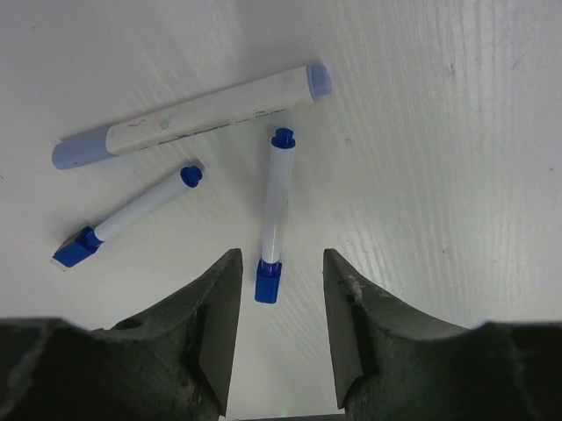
What's the camera's distance to the spot at pixel (97, 250) (m)? Round it. Tell me briefly.
Answer:
Maybe 0.18 m.
From the camera's viewpoint, is the spot at pixel (352, 334) closer in than the spot at pixel (352, 217)?
Answer:
yes
depth of the spot at pixel (162, 43)
(in m) Round it. Tell me briefly.
Answer:
Roughly 0.12 m from the viewpoint.
